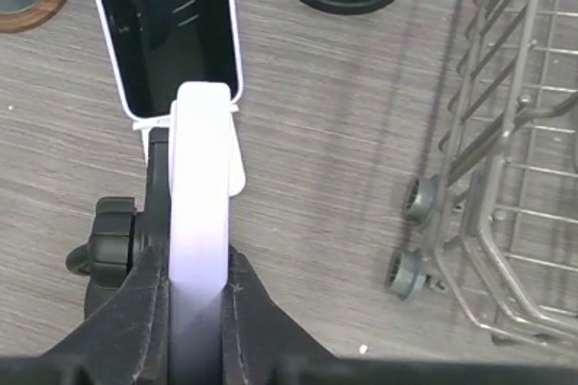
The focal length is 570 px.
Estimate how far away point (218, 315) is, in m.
0.111
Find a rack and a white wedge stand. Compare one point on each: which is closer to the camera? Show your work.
Rack: pixel (543, 214), depth ~ 38.0 cm
White wedge stand: pixel (201, 112), depth ~ 12.2 cm
Comparison: 12.2 < 38.0
Answer: white wedge stand
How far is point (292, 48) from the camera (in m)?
0.434
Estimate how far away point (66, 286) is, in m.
0.385
